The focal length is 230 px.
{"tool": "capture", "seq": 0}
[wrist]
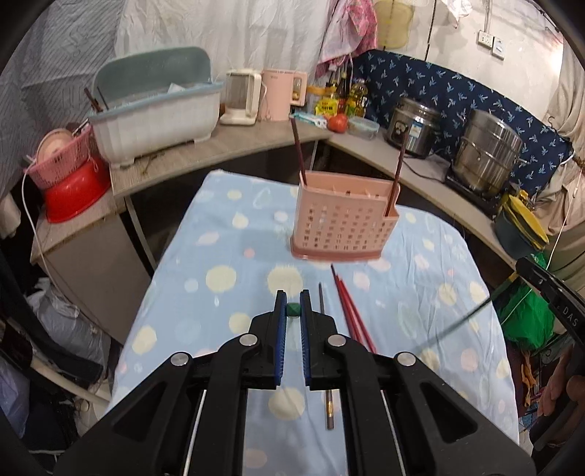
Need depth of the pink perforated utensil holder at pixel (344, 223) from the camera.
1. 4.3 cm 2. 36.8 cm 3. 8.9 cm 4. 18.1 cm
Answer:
2.
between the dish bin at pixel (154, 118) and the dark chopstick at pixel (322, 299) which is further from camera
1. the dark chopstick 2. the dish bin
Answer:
2.
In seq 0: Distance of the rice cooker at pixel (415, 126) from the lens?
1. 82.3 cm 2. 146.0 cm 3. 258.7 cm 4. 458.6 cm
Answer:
1.
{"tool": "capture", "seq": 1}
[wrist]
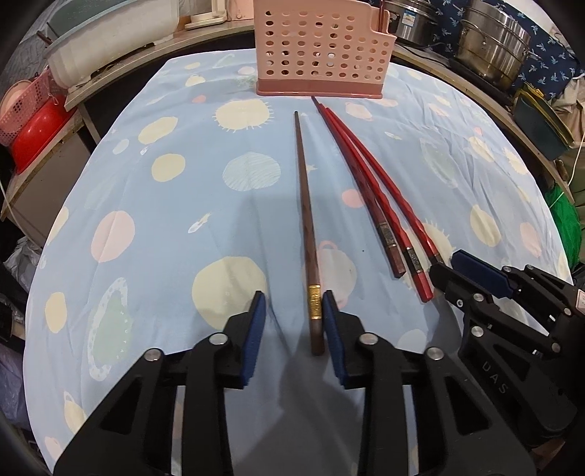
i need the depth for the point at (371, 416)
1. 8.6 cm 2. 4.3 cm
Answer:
2.
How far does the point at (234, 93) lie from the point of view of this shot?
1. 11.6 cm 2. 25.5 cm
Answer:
2.
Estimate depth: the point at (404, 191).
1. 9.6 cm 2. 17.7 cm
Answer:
2.
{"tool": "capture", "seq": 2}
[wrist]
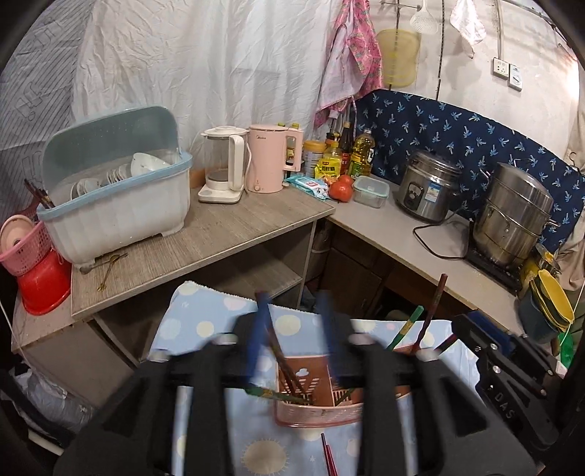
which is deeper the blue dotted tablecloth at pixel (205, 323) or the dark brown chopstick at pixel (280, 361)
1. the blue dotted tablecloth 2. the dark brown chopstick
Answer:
1.
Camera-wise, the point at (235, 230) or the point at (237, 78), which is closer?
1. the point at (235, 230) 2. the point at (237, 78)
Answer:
1.
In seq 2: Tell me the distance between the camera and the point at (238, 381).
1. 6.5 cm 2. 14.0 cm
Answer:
1.
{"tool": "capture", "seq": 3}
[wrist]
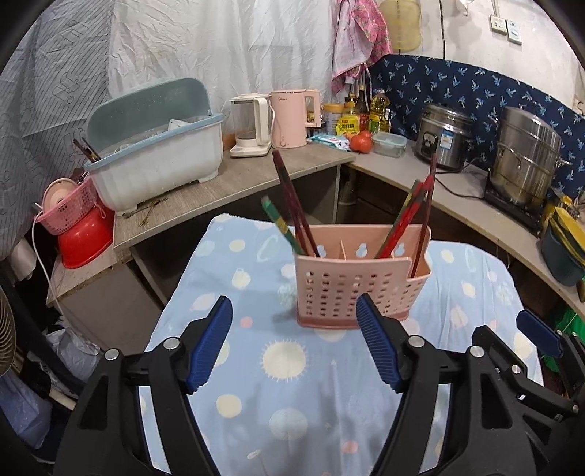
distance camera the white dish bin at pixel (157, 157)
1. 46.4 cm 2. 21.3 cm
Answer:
1.
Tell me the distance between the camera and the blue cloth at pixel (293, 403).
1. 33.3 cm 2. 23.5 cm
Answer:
2.
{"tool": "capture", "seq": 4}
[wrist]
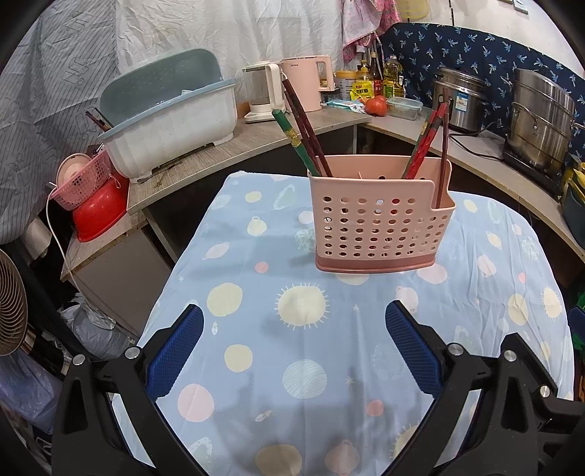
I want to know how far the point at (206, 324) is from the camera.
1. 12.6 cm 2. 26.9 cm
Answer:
2.
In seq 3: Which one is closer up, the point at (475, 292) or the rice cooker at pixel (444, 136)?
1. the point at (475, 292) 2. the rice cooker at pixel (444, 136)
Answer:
1.
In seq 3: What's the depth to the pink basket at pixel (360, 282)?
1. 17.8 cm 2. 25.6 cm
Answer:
2.
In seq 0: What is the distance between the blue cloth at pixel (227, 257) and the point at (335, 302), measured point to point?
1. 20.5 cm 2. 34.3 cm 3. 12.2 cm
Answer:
1.
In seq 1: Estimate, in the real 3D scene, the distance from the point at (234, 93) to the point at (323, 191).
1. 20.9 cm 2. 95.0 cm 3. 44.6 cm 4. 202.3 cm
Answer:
1.
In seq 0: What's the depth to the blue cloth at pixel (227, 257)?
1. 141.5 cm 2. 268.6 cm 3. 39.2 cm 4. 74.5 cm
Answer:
3.
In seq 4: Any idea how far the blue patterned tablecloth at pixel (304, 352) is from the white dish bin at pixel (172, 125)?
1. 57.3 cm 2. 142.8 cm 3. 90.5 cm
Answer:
1.
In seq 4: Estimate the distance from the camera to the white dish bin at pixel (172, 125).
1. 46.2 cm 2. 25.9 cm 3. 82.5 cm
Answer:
1.
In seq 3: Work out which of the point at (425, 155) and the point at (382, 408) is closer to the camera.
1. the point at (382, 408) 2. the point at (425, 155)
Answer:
1.
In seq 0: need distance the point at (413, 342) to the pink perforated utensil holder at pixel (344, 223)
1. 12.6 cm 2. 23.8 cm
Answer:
2.
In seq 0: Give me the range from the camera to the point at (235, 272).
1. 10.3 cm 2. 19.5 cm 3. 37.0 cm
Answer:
3.
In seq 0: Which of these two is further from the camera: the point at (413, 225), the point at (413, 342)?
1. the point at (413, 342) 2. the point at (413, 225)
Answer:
2.
